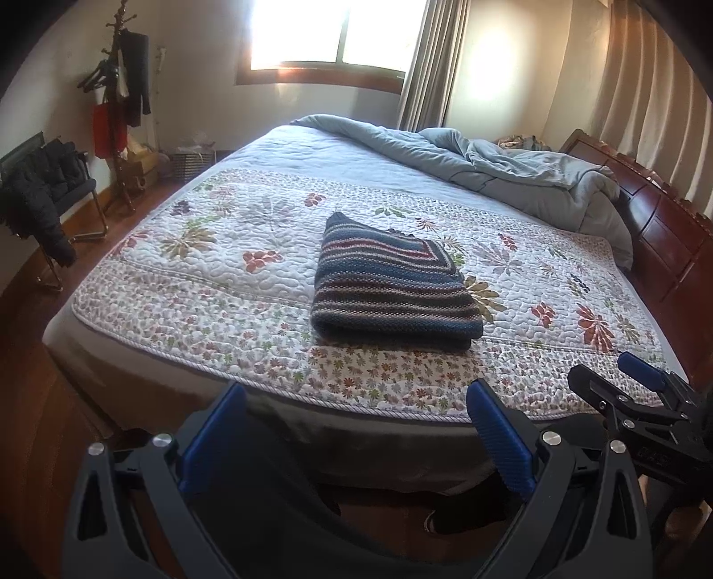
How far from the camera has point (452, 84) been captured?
1.460 meters

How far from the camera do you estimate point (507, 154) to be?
112.2 centimetres

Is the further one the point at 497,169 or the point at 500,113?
the point at 500,113

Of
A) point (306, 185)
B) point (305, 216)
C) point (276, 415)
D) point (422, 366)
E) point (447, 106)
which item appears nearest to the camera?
point (276, 415)

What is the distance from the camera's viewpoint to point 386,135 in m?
1.262

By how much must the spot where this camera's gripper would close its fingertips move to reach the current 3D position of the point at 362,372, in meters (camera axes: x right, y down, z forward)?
(0.009, 0.064, 0.252)

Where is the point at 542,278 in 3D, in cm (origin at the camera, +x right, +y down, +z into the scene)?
(53.0, -7.1, 64.6)

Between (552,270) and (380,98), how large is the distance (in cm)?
192.2

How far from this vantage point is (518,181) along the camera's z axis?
0.956 m

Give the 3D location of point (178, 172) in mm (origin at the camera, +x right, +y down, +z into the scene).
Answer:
(-1584, -1166, 1847)

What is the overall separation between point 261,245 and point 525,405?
598 millimetres

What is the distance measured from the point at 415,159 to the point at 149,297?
122.4cm

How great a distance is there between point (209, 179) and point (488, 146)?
4.423 ft

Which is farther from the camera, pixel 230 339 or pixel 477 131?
pixel 477 131

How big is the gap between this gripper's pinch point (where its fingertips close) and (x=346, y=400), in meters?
0.242

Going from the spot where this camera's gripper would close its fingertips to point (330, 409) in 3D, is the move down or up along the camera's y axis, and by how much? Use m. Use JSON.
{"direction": "down", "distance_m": 0.111}

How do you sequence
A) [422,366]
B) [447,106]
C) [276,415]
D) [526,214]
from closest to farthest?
[276,415], [422,366], [526,214], [447,106]

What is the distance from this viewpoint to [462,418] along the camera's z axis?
355 millimetres

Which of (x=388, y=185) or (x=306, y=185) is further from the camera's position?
(x=388, y=185)

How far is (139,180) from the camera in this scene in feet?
5.342

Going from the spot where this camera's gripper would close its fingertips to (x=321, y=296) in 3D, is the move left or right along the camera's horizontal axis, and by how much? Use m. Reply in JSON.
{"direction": "left", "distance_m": 0.052}

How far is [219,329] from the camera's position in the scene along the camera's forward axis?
392 mm

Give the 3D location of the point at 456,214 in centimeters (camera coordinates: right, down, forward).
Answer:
(34.6, -30.7, 86.2)

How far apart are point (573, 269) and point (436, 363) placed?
0.731 metres

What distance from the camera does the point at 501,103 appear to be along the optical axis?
1.570 m

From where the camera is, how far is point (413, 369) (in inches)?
15.57

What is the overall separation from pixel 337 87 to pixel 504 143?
1.446 meters
